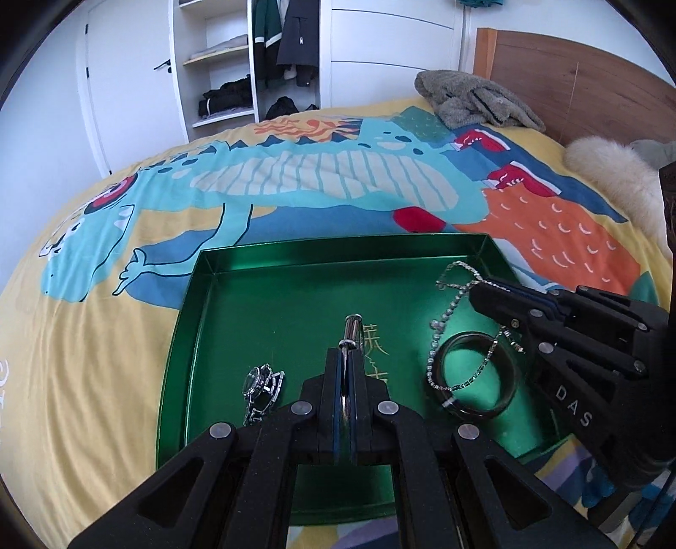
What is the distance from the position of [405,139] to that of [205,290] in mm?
542

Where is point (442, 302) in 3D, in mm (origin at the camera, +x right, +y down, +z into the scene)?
(91, 13, 228)

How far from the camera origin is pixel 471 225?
29.4 centimetres

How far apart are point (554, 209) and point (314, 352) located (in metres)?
0.39

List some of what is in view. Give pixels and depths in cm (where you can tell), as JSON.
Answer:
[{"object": "yellow dinosaur-print bedspread", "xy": [105, 338]}, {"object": "fluffy cream pillow", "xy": [609, 168]}, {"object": "grey plush blanket", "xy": [477, 99], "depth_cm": 44.6}, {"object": "thin silver bangle", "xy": [352, 327]}, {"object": "sparkly chain", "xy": [434, 345]}, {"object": "watch", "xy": [262, 387], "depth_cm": 16.2}]

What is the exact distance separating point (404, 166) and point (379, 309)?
30.6cm

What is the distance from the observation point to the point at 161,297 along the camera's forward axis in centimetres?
21.9

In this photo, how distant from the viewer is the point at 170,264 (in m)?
0.25

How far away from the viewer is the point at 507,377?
0.554 feet

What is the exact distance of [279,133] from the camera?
0.58m

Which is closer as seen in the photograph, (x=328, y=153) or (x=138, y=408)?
(x=138, y=408)

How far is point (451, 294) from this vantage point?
23.4 cm

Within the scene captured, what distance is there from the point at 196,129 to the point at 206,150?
85.4cm

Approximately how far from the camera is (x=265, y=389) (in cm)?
16.2

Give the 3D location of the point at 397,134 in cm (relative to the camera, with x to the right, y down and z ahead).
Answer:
(13.3, -38.0, 55.5)

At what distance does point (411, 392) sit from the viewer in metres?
0.17

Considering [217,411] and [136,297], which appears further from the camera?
[136,297]

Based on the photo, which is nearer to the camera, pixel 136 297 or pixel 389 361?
pixel 389 361
